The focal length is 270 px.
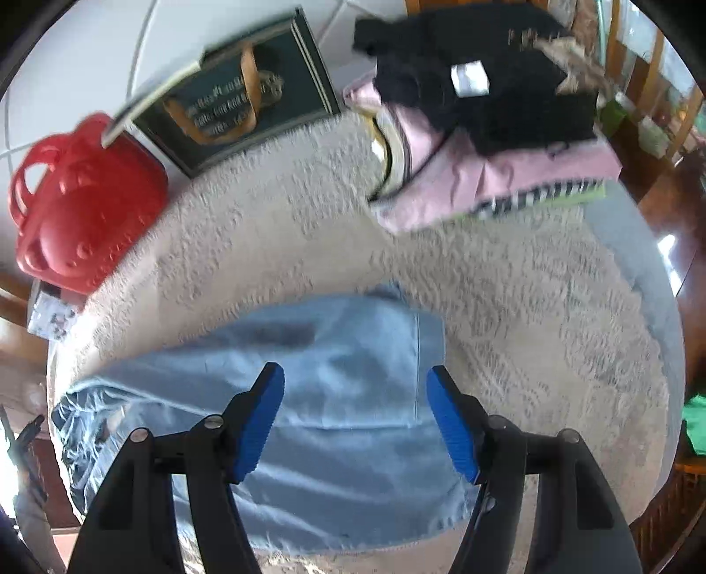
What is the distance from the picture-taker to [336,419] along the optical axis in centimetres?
20.8

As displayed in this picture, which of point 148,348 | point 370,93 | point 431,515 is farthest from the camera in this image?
point 148,348

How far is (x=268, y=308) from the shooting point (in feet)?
0.843

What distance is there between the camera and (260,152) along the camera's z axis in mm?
342

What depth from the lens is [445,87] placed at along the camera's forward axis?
14.2 cm

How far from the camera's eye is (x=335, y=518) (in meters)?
0.188

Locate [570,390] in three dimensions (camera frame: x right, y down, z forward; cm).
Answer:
(18.6, 7.6, 16.8)

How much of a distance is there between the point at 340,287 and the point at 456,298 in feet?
0.338

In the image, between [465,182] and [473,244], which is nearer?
[465,182]

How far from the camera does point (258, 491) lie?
0.670 ft

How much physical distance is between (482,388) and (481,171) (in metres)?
0.171

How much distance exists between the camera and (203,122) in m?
0.267

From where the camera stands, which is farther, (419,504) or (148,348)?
(148,348)

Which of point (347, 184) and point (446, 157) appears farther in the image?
point (347, 184)

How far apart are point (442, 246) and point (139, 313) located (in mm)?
420

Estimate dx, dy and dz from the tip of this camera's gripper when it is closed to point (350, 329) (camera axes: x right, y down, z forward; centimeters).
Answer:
(-0.3, -1.3, 9.5)

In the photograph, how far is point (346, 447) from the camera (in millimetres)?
205

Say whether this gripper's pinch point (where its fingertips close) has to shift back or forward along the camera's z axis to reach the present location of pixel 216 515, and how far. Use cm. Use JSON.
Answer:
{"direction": "back", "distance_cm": 8.9}

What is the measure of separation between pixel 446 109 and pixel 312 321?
0.684 feet

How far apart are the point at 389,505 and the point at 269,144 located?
46.3cm

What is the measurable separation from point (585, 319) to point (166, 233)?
0.552 metres

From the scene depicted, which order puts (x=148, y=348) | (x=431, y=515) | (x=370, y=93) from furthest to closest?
1. (x=148, y=348)
2. (x=370, y=93)
3. (x=431, y=515)

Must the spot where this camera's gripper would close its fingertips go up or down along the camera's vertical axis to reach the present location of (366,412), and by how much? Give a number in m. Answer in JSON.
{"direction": "down", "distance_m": 0.051}

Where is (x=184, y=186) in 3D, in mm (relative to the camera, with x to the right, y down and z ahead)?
(-295, -200, 378)

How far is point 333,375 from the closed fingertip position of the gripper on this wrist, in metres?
0.090

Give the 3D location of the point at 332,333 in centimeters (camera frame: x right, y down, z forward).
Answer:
(-1.8, 2.7, 22.7)

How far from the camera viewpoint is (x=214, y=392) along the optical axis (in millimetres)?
239
